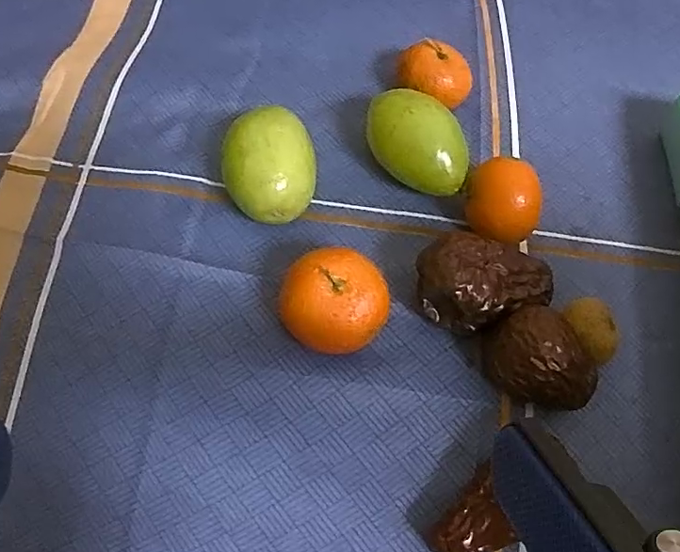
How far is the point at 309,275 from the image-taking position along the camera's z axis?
19.9cm

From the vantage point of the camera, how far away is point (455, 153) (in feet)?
0.744

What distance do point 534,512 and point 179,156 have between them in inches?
8.56

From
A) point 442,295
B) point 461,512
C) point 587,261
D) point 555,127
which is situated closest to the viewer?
point 461,512

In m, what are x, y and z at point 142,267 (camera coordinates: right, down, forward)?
(-0.081, -0.003, 0.229)

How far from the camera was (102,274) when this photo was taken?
0.227 m

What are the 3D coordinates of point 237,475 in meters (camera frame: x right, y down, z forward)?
(-0.035, 0.071, 0.195)

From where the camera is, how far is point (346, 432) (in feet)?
0.668

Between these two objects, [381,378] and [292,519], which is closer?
[292,519]

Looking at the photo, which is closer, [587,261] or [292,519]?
[292,519]

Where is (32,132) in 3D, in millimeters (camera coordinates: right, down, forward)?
(-157, -74, 261)

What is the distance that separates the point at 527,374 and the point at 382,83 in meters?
0.160

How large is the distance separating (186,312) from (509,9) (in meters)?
0.248

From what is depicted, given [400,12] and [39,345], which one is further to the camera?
[400,12]

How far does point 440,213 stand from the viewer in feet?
0.804

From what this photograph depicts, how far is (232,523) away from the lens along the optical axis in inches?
7.37

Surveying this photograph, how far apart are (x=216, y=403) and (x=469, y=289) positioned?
100mm

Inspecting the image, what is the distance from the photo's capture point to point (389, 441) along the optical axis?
0.663ft

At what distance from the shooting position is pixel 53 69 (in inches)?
11.08

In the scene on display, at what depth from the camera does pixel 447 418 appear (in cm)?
20.7

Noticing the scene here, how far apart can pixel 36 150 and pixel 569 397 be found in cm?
26.4

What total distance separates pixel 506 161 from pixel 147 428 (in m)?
0.173

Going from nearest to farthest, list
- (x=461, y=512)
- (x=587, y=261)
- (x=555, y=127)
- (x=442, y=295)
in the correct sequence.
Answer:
(x=461, y=512) < (x=442, y=295) < (x=587, y=261) < (x=555, y=127)
